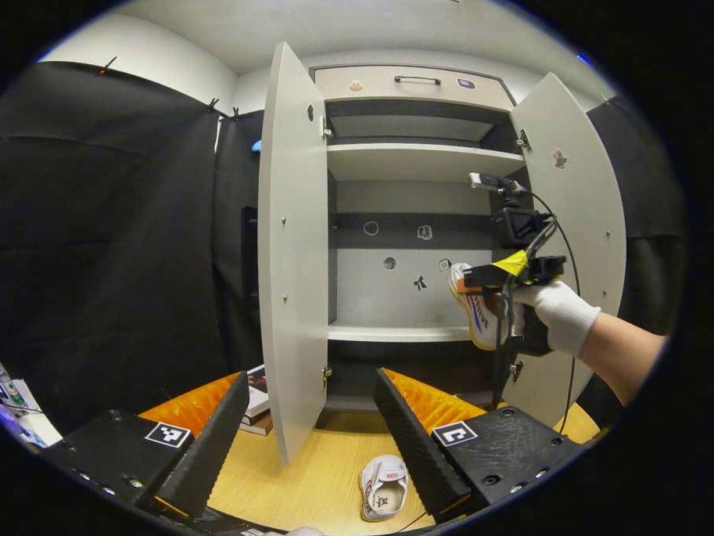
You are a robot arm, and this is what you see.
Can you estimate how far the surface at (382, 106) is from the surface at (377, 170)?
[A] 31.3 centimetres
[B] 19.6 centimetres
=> [B]
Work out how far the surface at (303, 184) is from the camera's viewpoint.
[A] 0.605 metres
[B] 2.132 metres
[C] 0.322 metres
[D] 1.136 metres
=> [C]
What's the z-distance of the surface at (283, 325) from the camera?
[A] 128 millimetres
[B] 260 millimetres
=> [B]
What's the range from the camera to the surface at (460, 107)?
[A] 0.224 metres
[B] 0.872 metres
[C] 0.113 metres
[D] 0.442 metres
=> [D]
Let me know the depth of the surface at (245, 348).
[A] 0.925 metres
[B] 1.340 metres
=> [A]
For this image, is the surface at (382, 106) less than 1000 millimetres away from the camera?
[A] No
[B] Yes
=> [B]
